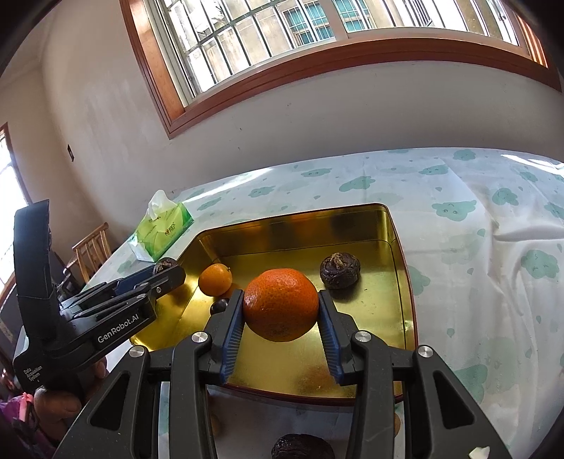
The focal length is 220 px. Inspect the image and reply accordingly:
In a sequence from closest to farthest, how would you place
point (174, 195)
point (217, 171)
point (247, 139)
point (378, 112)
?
point (378, 112), point (247, 139), point (217, 171), point (174, 195)

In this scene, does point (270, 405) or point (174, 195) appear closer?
point (270, 405)

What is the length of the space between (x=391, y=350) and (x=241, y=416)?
127mm

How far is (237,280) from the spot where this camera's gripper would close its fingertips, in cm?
13.4

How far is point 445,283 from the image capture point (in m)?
0.152

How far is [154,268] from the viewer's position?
0.189 metres

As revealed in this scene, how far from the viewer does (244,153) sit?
0.710m

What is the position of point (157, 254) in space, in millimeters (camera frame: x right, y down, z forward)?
(-239, 27, 370)

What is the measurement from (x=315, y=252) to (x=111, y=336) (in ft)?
0.698

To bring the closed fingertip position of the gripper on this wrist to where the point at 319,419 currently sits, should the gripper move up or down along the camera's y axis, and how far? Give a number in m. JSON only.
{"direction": "down", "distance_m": 0.085}

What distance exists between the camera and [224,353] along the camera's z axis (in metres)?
0.071

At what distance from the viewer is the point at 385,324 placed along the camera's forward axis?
14.9 cm

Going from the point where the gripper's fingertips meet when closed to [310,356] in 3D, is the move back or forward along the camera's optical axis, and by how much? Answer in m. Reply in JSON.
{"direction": "forward", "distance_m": 0.022}

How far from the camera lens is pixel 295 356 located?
0.156 metres

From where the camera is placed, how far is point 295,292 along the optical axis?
0.101 metres

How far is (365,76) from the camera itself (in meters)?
0.406

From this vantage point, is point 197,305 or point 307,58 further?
point 307,58

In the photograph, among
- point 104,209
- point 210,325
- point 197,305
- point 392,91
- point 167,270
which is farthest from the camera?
point 104,209

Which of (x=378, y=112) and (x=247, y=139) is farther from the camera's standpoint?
(x=247, y=139)

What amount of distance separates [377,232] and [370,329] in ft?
0.346

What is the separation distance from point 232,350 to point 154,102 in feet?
3.300

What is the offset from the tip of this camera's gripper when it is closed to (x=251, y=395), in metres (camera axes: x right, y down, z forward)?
(-0.024, 0.084, 0.007)

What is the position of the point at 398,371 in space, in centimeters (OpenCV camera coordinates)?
(4.4, 4.9, 6.2)

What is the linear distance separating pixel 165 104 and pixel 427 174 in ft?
3.068

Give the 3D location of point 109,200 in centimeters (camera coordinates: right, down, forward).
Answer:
(-151.2, -35.4, 145.4)

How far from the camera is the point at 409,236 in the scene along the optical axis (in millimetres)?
213

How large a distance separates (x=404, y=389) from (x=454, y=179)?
34.1 centimetres
